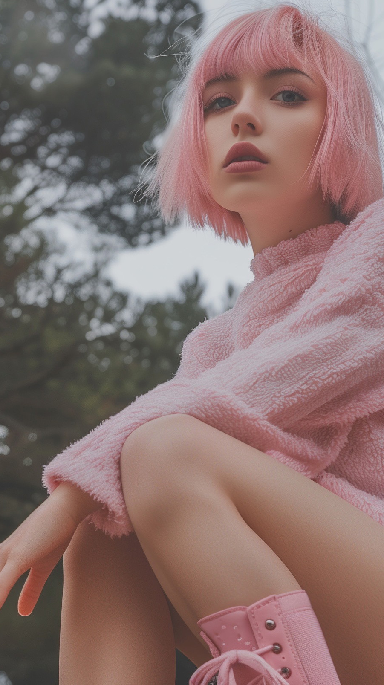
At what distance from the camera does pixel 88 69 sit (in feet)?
29.3

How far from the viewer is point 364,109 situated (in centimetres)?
154

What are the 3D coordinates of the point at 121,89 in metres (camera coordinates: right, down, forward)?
(-0.66, -2.37, 8.93)

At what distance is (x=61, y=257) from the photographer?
8372 mm

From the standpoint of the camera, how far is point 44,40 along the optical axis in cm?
870

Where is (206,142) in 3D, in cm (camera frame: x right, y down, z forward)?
(3, -35, 163)

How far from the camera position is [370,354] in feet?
3.93

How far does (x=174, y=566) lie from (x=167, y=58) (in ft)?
27.9

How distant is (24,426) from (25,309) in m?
1.02

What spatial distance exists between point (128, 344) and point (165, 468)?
7.48m

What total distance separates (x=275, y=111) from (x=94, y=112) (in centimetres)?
778

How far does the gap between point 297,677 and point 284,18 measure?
3.65 feet

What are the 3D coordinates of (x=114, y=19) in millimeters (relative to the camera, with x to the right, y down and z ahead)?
(-726, -3044, 9079)

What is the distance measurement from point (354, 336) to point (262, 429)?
19 centimetres

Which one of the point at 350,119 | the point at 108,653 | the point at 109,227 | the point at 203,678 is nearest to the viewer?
the point at 203,678

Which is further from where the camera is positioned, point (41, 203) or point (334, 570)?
point (41, 203)

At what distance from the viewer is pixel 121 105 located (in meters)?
9.05

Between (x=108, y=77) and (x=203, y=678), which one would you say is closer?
(x=203, y=678)

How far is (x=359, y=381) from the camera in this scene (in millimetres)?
1213

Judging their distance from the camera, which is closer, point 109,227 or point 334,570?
point 334,570

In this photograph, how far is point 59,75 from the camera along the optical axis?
883 cm

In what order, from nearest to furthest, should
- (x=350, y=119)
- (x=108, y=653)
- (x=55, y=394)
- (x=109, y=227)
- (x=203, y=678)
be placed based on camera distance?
(x=203, y=678) → (x=108, y=653) → (x=350, y=119) → (x=55, y=394) → (x=109, y=227)

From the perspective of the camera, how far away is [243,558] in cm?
98
